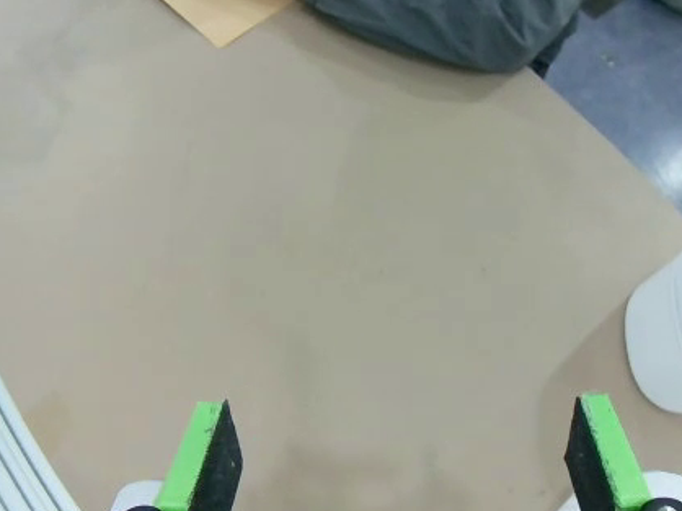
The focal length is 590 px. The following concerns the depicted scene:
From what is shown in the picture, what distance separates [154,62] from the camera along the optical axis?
0.574 meters

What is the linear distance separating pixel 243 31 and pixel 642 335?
0.486 meters

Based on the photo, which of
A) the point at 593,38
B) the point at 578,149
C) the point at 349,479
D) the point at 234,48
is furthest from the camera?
the point at 593,38

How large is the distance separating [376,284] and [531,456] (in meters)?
0.189

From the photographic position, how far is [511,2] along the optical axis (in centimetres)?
50.3

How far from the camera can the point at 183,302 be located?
48.1cm

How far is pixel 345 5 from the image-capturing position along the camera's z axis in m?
0.551

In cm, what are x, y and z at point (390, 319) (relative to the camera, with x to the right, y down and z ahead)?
(4.0, 5.2, 47.9)

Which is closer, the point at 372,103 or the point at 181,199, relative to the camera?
the point at 181,199

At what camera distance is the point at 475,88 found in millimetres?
569

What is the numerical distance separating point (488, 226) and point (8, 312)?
0.437 metres

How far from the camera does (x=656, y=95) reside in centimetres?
168.0

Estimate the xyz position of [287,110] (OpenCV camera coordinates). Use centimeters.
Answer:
(-5.2, -13.8, 55.3)

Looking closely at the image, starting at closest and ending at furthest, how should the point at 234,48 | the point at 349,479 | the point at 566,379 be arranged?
the point at 349,479, the point at 566,379, the point at 234,48

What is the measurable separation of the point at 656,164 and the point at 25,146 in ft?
5.395

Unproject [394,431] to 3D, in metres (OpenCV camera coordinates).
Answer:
(0.039, 0.137, 0.445)

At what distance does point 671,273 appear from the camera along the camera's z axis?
40.7 cm

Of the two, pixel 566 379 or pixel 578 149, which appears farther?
pixel 578 149

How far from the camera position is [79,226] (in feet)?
1.657

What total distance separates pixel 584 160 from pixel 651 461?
0.292m

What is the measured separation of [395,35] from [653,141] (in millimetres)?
1400

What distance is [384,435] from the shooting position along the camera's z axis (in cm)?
44.4
